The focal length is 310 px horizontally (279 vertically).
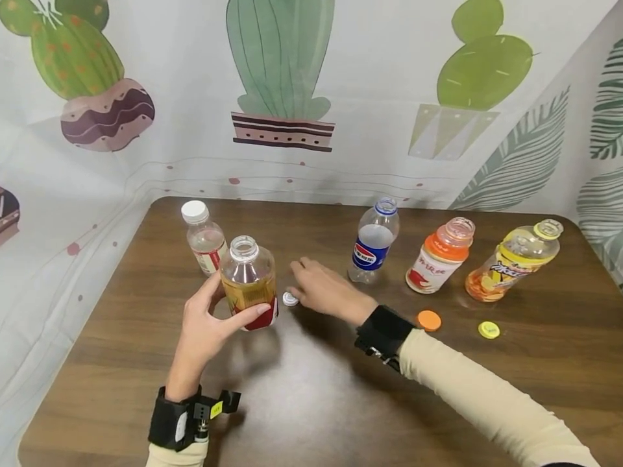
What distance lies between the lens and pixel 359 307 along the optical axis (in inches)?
16.86

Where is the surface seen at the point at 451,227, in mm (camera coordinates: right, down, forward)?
(211, -11, 484)

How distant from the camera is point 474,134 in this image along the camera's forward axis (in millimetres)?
565

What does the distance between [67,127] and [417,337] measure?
630 millimetres

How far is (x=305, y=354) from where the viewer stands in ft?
1.742

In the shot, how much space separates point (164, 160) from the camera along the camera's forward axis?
64.3cm

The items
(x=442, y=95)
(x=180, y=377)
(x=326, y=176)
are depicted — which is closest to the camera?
(x=180, y=377)

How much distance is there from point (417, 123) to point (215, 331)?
19.39 inches

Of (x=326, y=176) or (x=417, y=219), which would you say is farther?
(x=417, y=219)

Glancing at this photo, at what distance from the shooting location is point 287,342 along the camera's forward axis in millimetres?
541

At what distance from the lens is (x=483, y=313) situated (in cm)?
59.5

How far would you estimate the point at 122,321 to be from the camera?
1.781ft

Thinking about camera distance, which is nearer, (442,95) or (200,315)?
(200,315)

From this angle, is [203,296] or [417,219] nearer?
[203,296]

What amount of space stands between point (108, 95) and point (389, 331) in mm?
572

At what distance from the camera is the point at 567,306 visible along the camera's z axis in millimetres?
608

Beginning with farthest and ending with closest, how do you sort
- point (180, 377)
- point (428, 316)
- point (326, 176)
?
1. point (326, 176)
2. point (428, 316)
3. point (180, 377)

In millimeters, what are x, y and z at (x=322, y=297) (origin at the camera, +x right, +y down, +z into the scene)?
(15, 101, 443)

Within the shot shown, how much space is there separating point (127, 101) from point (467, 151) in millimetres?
620

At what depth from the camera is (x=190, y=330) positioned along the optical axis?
14.12 inches

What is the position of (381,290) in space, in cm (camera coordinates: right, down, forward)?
(13.6, 12.3, 61.7)

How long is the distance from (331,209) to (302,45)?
0.389 meters

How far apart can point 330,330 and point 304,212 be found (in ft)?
1.038
